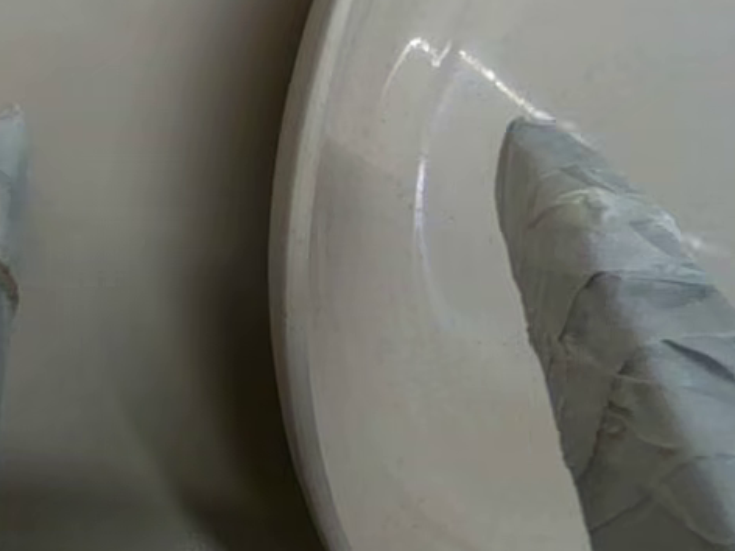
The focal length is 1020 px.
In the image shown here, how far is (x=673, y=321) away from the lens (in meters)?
0.104

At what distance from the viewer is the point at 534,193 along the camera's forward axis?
126mm

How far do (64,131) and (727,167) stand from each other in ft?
0.461

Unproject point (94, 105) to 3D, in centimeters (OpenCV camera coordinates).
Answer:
(-3.8, -2.4, 13.6)

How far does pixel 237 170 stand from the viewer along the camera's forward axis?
15.3cm

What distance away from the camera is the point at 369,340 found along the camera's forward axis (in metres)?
0.172

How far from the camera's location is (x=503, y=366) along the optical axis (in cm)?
19.1

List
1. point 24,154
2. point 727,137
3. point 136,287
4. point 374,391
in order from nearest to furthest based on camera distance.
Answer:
1. point 24,154
2. point 136,287
3. point 374,391
4. point 727,137

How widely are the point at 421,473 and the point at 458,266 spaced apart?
3.7 centimetres

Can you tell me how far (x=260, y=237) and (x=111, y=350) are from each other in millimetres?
29

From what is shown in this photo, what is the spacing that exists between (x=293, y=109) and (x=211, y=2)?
2.1 cm

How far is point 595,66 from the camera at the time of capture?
190 millimetres

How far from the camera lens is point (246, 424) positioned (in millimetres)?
167

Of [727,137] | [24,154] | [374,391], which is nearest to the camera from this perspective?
[24,154]

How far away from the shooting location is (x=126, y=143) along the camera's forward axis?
14.1 centimetres

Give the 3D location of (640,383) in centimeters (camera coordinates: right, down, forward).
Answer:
(2.4, 1.0, 9.9)

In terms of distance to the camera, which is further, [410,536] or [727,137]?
[727,137]

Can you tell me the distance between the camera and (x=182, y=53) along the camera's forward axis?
0.143m

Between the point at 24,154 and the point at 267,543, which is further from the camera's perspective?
the point at 267,543

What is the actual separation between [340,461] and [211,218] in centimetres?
4.7

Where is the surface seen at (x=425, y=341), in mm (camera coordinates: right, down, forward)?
(9, 11, 180)

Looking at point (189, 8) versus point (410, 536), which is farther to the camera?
point (410, 536)

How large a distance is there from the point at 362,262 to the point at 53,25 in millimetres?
64
